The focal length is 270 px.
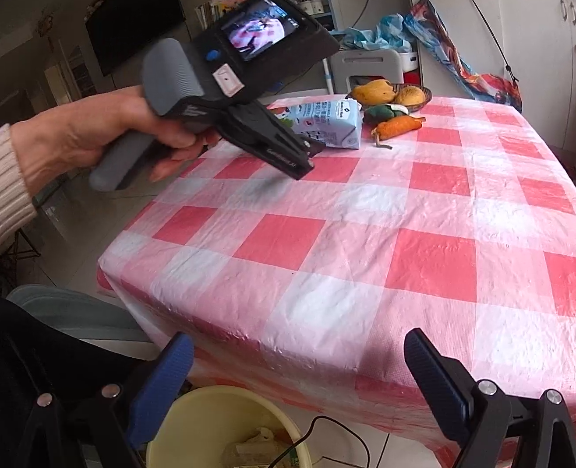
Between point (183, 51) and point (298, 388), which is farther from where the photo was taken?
point (298, 388)

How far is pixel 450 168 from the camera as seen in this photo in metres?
0.221

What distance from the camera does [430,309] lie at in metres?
0.125

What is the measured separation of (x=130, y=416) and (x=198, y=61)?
191mm

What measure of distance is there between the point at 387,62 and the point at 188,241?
3.677ft

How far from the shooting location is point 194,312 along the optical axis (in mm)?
169

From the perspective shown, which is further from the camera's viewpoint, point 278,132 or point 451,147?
point 451,147

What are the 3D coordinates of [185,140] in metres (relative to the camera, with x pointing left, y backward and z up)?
(0.068, -0.163, 0.063)

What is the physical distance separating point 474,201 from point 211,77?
8.39 inches

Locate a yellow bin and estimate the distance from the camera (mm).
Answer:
(194, 430), 298 mm

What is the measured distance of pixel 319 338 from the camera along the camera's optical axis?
0.131 m

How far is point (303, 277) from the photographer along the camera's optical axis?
6.57 inches

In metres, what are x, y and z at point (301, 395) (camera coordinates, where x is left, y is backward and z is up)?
(-0.011, -0.220, -0.150)

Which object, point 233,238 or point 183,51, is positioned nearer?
point 183,51

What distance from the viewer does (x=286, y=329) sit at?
14.1 cm

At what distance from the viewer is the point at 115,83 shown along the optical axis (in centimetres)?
190.1

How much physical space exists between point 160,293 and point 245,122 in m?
0.140

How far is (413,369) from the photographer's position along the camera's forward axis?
90 millimetres
